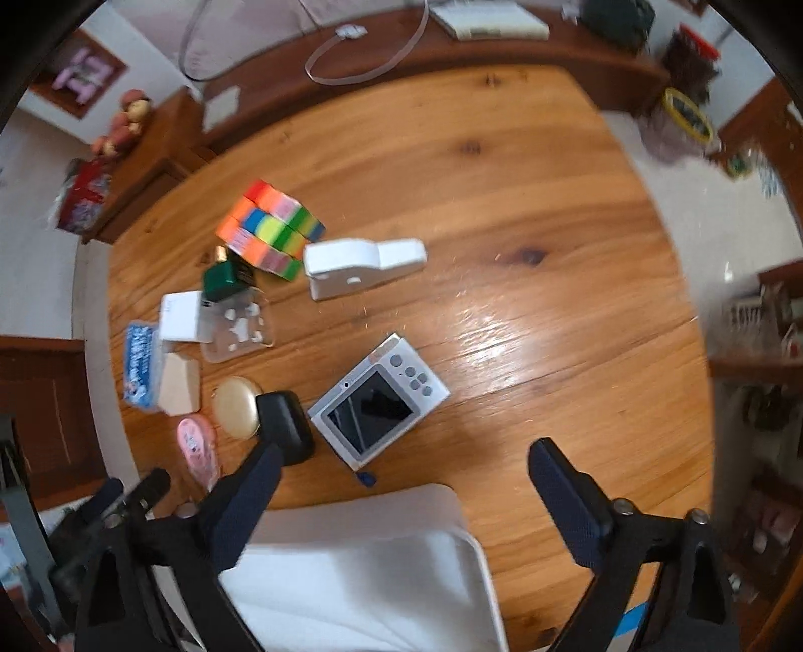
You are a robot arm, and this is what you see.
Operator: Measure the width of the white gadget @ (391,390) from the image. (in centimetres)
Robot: In reality, the white gadget @ (391,390) is 5.5 cm wide.
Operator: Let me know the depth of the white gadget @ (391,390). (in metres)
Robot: The camera is separated from the white gadget @ (391,390) by 0.202 m.
